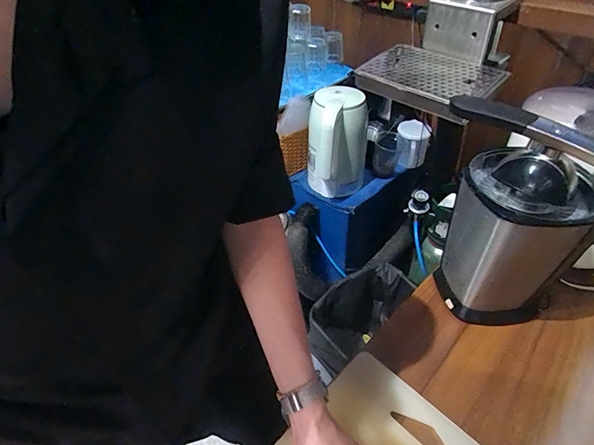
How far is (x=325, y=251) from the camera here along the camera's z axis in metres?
1.103

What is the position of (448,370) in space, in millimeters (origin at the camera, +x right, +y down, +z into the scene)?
(210, 204, 489)

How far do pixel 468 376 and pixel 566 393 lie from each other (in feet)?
0.407

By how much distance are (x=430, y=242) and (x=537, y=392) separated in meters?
0.558

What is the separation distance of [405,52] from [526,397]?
61.9 centimetres

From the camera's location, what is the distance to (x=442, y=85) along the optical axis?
61.0 cm

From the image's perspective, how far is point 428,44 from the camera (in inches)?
27.50

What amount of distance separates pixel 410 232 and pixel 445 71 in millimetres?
560

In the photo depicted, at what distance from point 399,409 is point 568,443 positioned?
0.653 feet

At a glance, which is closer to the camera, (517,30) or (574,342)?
(574,342)

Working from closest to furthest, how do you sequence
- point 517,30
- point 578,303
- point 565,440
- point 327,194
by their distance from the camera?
point 565,440, point 578,303, point 517,30, point 327,194

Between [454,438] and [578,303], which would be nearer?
[454,438]

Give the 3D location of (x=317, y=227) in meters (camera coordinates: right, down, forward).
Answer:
(0.067, 0.016, 1.073)

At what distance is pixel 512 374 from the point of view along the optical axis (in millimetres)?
480

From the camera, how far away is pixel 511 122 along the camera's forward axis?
41.2 centimetres

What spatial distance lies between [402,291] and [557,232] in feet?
2.380

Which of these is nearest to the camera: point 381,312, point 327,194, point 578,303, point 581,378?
point 581,378

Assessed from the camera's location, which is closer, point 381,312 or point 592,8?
point 592,8

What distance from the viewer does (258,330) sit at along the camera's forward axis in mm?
384

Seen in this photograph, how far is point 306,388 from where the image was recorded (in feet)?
1.183

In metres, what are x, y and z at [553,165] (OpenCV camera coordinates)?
(0.301, -0.067, 0.407)

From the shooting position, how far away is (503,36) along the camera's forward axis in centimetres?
80.3

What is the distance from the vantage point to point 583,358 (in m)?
0.485
